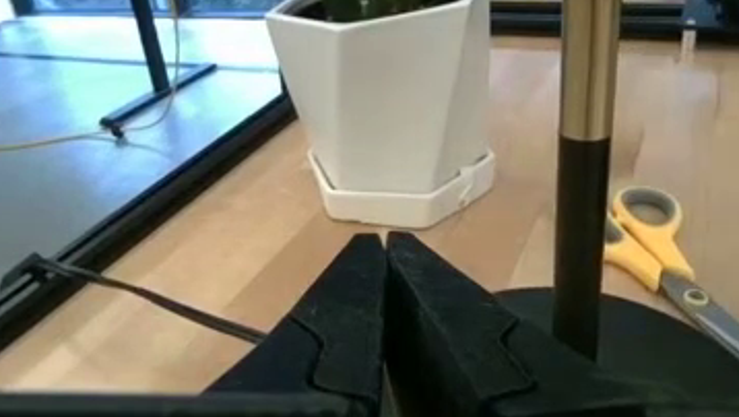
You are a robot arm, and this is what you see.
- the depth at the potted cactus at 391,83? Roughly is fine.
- The distance between the lens and the potted cactus at 391,83 is 39 cm.
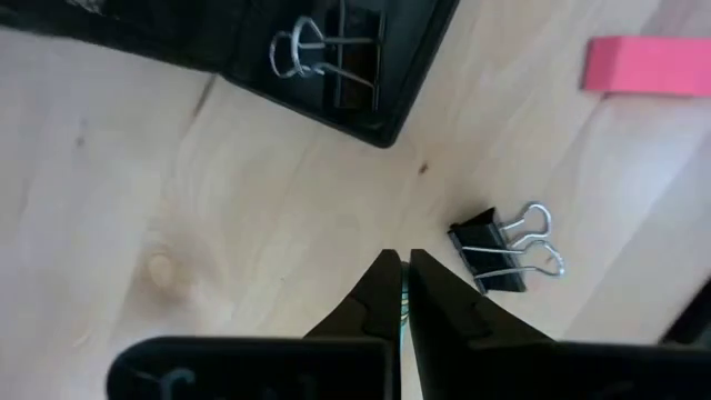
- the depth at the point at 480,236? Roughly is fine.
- The distance between the lens and the point at 480,236 is 16 cm.
